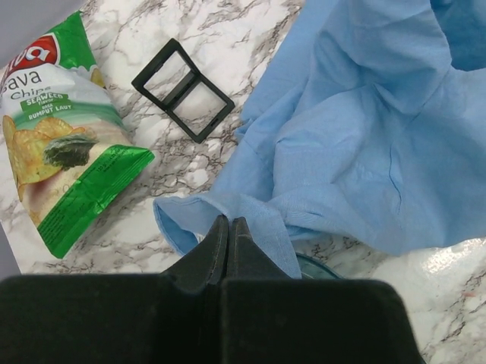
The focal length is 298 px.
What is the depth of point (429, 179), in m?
0.274
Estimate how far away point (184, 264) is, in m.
0.087
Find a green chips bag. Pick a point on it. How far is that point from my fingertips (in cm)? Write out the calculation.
Where the fingertips would meet: pixel (232, 223), depth ≈ 14.9 cm
Green chips bag: pixel (60, 144), depth ≈ 30.2 cm
Ahead = object depth - fingertip depth = 30.2 - 14.9 = 15.3 cm
Right of the fingertips ≈ -18.2 cm
Down from the fingertips ≈ -6.1 cm
Total distance = √(ahead² + right² + down²) = √(15.3² + (-18.2)² + (-6.1)²) = 24.5 cm
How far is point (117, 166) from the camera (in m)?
0.318
